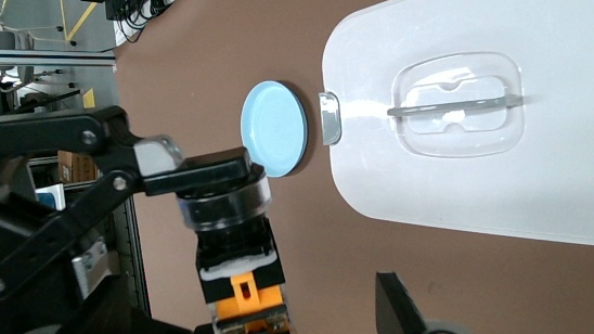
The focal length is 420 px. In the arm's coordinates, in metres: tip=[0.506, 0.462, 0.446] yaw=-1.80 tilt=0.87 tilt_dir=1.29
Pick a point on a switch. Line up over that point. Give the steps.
Switch: pixel (242, 270)
Going straight down, the gripper lands at: (525, 178)
Error right in the picture ≈ 0.018 m (measured in the arm's xy plane; from this camera angle, the point appears left of the landing spot)
Error up in the picture ≈ 0.015 m (measured in the arm's xy plane; from this camera angle, the point appears below the landing spot)
Picture right, in the arm's axes = (cos(yaw), sin(yaw)) = (cos(-1.80), sin(-1.80)) = (-0.227, -0.974)
Picture up, in the arm's axes = (-sin(yaw), cos(yaw)) = (0.974, -0.227)
Move = error right × picture right + error up × picture up = 0.018 × (-0.227, -0.974) + 0.015 × (0.974, -0.227) = (0.011, -0.021) m
Goal = tip + move = (0.506, 0.462) + (0.011, -0.021) = (0.517, 0.441) m
Distance to move = √(0.011² + (-0.021)²) = 0.024 m
Already lined up (within 0.02 m)? 0.024 ≥ 0.02, so no
